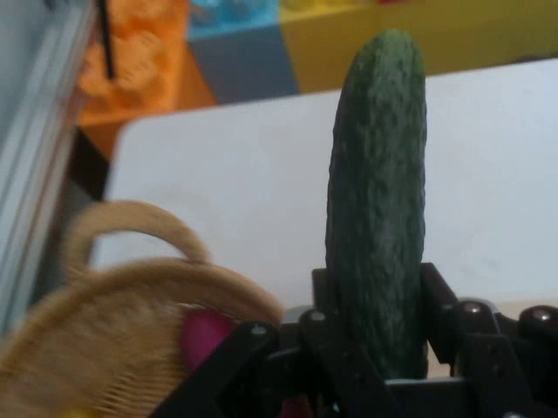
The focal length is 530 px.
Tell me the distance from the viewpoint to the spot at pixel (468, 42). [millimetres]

The spot at pixel (468, 42) sits about 831 mm away.

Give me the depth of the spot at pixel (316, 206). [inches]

I'd say 18.8 in.

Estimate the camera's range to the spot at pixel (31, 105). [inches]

Somewhere near 28.7 in.

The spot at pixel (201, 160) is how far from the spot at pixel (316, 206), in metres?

Approximately 0.136 m.

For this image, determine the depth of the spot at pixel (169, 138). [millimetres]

About 563 mm from the camera.

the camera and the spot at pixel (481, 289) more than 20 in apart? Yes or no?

No

